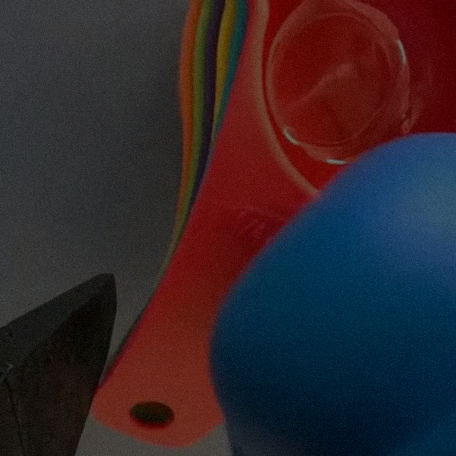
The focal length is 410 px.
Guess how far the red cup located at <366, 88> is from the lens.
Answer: 12.2 cm or so.
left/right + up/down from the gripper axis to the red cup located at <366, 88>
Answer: Move 3.6 cm to the right and 5.2 cm up to align with the red cup located at <366, 88>.
